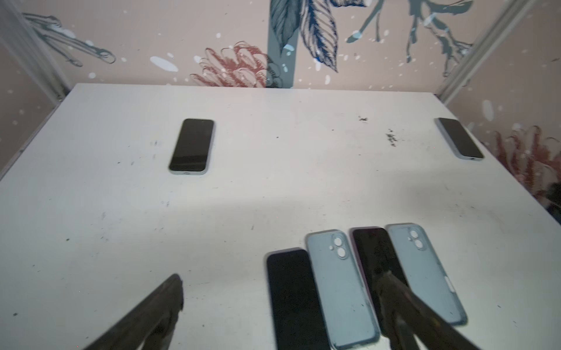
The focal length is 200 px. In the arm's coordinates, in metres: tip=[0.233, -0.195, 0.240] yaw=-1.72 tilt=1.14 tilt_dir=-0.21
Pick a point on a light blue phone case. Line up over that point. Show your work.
Light blue phone case: at (192, 146)
Spot straight below the gripper: (254, 320)
Error right in the image: about -0.153 m
Error up in the image: about 0.286 m
Image right, in the arm's axes = (cos(yaw), sin(yaw)) = (cos(-1.72), sin(-1.72)) = (-0.149, -0.989)
Image up, in the arm's axes = (-sin(yaw), cos(yaw)) = (0.989, -0.149)
Move = error right * image right + error up * image up = -0.153 * (-0.149, -0.989) + 0.286 * (0.989, -0.149) = (0.306, 0.109) m
Goal = tip + move = (0.233, -0.195) + (0.306, 0.109) = (0.539, -0.086) m
Length of the move = sqrt(0.306^2 + 0.109^2) = 0.325 m
Lined up before moving (within 0.02 m)? 0.325 >= 0.02, so no
